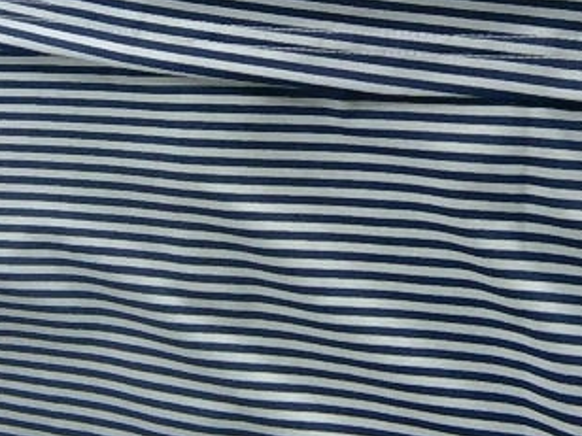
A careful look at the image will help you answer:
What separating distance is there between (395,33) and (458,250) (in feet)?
0.252

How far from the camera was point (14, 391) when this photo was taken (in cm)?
36.8

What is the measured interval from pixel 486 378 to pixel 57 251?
0.556 ft

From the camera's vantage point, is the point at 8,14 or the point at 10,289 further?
the point at 10,289

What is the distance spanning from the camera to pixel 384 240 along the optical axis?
0.999 ft

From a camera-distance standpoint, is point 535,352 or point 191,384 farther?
point 191,384

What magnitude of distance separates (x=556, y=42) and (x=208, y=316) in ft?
0.522

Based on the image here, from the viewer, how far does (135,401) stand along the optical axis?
1.143 feet

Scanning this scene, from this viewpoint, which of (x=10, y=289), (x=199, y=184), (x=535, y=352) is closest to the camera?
(x=535, y=352)

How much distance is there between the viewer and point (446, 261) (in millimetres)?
299

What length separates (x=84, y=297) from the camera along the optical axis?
1.143 feet

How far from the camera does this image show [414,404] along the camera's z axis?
310mm

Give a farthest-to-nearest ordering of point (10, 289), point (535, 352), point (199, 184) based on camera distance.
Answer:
point (10, 289) → point (199, 184) → point (535, 352)

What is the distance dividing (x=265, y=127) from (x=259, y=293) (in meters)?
0.061

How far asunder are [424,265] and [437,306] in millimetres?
15

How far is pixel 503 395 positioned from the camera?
0.982 ft

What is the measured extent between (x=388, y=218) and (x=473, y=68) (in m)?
0.060

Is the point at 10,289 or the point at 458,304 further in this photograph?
the point at 10,289

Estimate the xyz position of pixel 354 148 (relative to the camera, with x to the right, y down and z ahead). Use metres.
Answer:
(0.022, -0.024, 0.303)

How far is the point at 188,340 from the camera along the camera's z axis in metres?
0.335

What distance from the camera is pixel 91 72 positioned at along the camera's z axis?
0.332m

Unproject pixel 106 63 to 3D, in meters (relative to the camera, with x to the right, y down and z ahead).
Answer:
(-0.068, -0.057, 0.324)

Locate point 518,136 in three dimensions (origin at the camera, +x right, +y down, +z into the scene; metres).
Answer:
(0.075, -0.027, 0.284)
